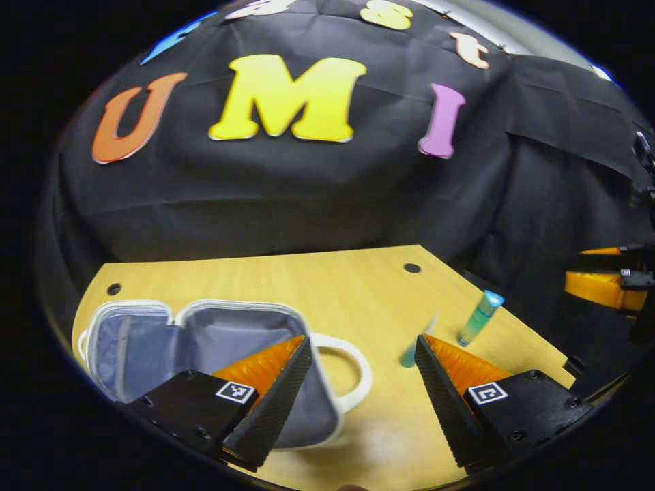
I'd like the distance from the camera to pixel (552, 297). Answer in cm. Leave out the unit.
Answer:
59.0
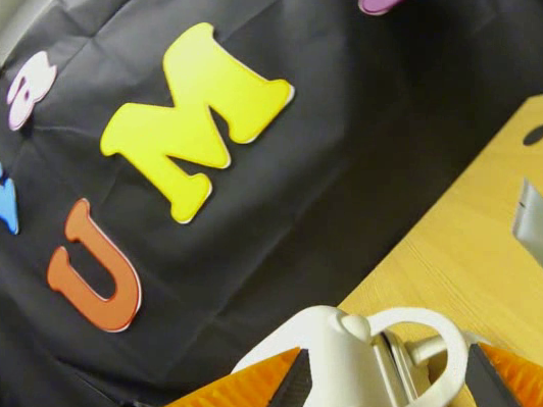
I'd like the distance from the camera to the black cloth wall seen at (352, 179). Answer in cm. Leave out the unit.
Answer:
54.3
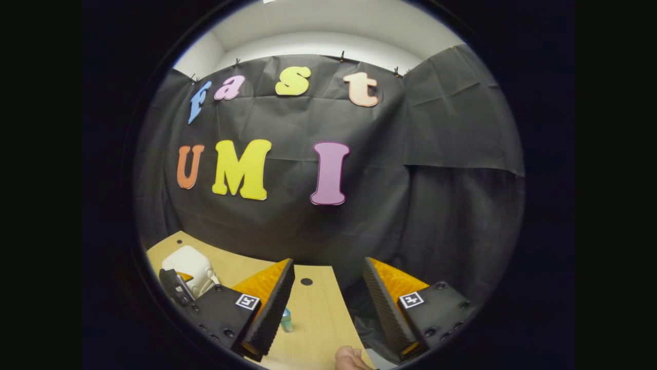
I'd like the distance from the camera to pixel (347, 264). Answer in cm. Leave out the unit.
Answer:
78.9
